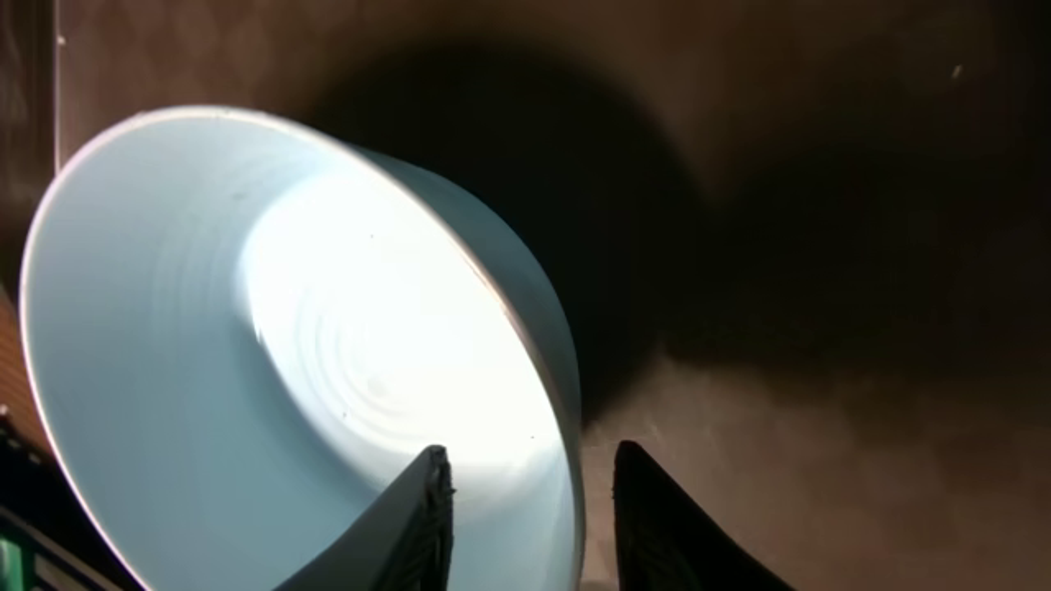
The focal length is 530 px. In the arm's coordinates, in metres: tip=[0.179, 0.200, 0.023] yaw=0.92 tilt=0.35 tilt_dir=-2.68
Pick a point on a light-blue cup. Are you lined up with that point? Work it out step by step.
Light-blue cup: at (293, 320)
Going straight down, the gripper lands at: (566, 403)
Gap right in the picture ≈ -0.073 m
Gap up in the picture ≈ 0.013 m
Picture right, in the arm's axes = (cos(yaw), sin(yaw)) = (cos(0.92), sin(0.92)) = (0.606, 0.796)
Picture up, in the arm's axes = (-sin(yaw), cos(yaw)) = (-0.796, 0.606)
Move = gap right * picture right + gap up * picture up = -0.073 * (0.606, 0.796) + 0.013 * (-0.796, 0.606) = (-0.055, -0.050) m
New position = tip + move = (0.179, 0.200) + (-0.055, -0.050) = (0.124, 0.150) m
Length of the move = sqrt((-0.055)^2 + (-0.050)^2) = 0.074 m
Lined up (within 0.02 m)? 0.074 >= 0.02, so no
